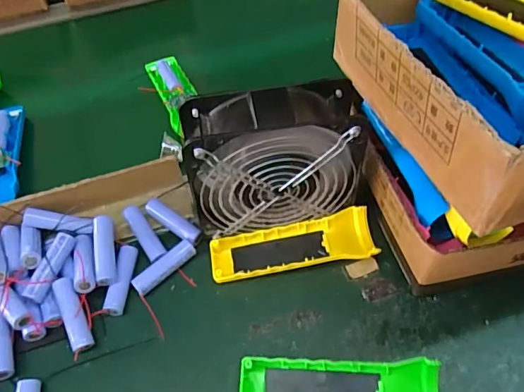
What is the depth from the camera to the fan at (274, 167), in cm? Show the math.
Edges: (183, 168), (367, 143)
Physical span across the line of sight ≈ 16.9 cm
Span in the image = sqrt((367 - 183)^2 + (168 - 143)^2) = 186 px
Focal length ≈ 450 px
Depth = focal length * physical span / span in the image = 450 * 16.9 / 186 = 40.9 cm
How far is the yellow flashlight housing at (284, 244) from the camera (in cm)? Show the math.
Edges: (211, 262), (369, 229)
Physical span across the line of sight ≈ 15.6 cm
Span in the image = sqrt((369 - 211)^2 + (262 - 229)^2) = 161 px
Depth = focal length * physical span / span in the image = 450 * 15.6 / 161 = 43.6 cm
